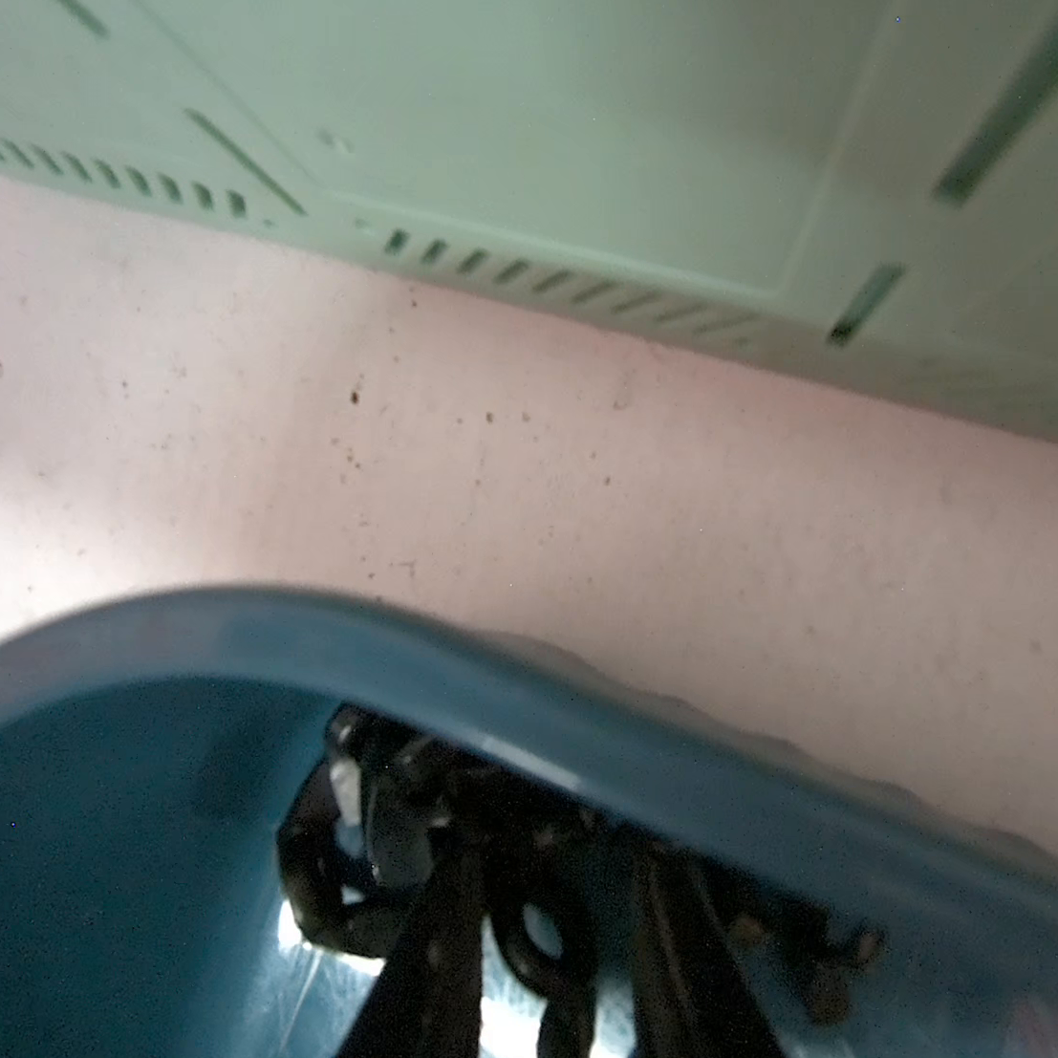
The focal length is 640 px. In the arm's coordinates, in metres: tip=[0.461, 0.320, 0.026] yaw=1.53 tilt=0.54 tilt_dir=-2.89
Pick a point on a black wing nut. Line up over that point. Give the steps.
Black wing nut: pixel (546, 936)
Spot straight below the gripper: (581, 869)
Error right in the image ≈ -0.006 m
Error up in the image ≈ -0.011 m
Image right, in the arm's axes = (cos(yaw), sin(yaw)) = (cos(1.53), sin(1.53)) = (0.041, 0.999)
Image up, in the arm's axes = (-sin(yaw), cos(yaw)) = (-0.999, 0.041)
Move = error right * image right + error up * image up = -0.006 * (0.041, 0.999) + (-0.011) * (-0.999, 0.041) = (0.011, -0.006) m
New position = tip + move = (0.461, 0.320) + (0.011, -0.006) = (0.472, 0.314) m
Distance to move = sqrt(0.011^2 + (-0.006)^2) = 0.013 m
Lined up before moving (within 0.02 m)? 0.013 < 0.02, so yes
